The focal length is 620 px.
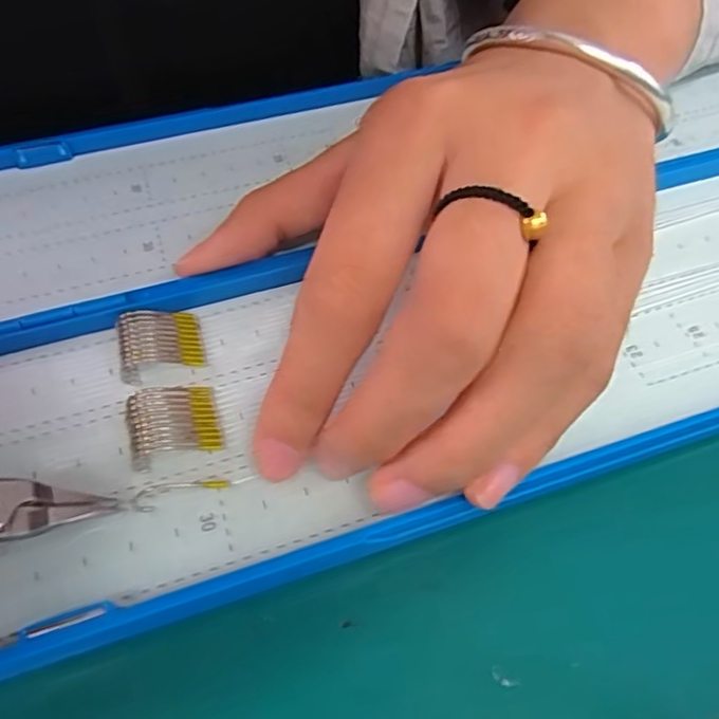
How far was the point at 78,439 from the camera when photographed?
0.16 metres

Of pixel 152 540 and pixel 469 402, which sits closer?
pixel 469 402

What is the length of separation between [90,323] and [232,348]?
39 mm

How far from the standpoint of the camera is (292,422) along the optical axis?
0.444 ft

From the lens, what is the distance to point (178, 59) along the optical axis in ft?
0.96

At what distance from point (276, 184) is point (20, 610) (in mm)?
123

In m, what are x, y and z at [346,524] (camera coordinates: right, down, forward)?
(-0.003, 0.037, 0.140)

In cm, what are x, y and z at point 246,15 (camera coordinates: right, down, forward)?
(-5.3, -16.1, 29.1)

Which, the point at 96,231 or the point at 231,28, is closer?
the point at 96,231

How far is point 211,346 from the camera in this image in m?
0.17

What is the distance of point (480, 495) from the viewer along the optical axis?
0.13 m

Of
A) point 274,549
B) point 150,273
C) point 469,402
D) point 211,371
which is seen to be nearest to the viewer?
point 469,402

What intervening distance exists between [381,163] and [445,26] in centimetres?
17.7

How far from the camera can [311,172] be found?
0.18 m

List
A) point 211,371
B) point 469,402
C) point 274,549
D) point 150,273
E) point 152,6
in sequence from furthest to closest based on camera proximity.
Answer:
point 152,6, point 150,273, point 211,371, point 274,549, point 469,402

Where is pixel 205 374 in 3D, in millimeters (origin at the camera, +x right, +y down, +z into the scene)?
(-41, 4, 167)

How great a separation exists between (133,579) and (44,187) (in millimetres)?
145

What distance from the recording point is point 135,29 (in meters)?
0.29

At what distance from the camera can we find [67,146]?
221 millimetres

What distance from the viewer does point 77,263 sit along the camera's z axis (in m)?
0.19

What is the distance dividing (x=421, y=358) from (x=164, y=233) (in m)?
0.12

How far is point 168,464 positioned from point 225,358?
0.110ft

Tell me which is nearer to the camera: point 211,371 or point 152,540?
point 152,540
